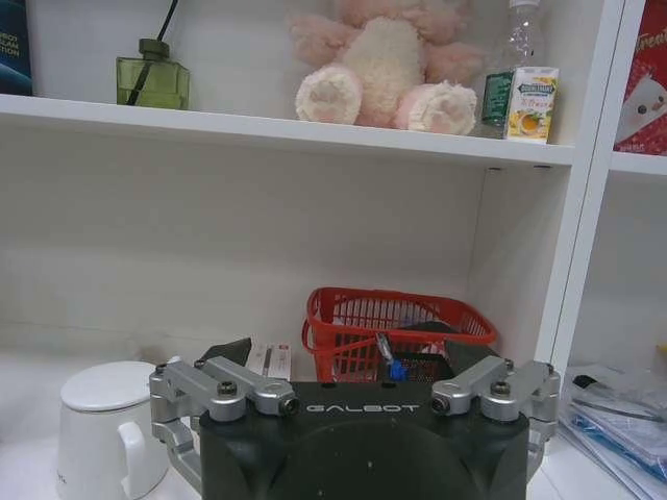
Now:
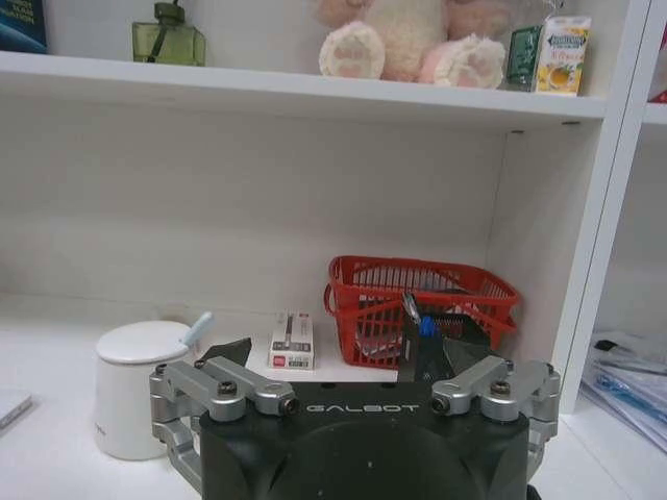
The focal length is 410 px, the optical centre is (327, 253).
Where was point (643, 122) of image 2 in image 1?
[610, 169]
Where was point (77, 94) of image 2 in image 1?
[58, 127]
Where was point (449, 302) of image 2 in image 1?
[425, 340]
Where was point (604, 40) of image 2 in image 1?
[572, 90]
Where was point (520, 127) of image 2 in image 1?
[497, 166]
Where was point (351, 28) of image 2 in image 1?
[327, 73]
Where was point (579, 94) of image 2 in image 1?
[549, 141]
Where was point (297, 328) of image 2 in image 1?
[275, 362]
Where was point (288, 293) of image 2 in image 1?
[268, 323]
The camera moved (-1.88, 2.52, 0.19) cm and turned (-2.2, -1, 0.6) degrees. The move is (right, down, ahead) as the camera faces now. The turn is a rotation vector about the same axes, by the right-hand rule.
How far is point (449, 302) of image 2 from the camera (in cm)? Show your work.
In image 1: (425, 340)
Lens distortion: small
Corrected for the turn = (425, 340) rotated by (2.2, 1, -0.6) degrees = (433, 323)
Disparity in y = 323 - 302 = 21 px
Pixels from centre = 323 - 253 = 70 px
Depth = (focal length * move down - pixels from centre * move ahead) / disparity = (410 * 2.52 - 70 * 0.19) / 21 = (1033.2 - 13.3) / 21 = 1019.9 / 21 = 48.6 cm
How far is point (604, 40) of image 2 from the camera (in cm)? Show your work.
In image 1: (572, 90)
Lens distortion: small
Corrected for the turn = (572, 90) rotated by (2.2, 1, -0.6) degrees = (584, 67)
Disparity in y = 67 - 40 = 27 px
Pixels from centre = 67 - 253 = -186 px
Depth = (focal length * move down - pixels from centre * move ahead) / disparity = (410 * 2.52 - (-186) * 0.19) / 27 = (1033.2 - (-35.34)) / 27 = 1068.54 / 27 = 39.6 cm
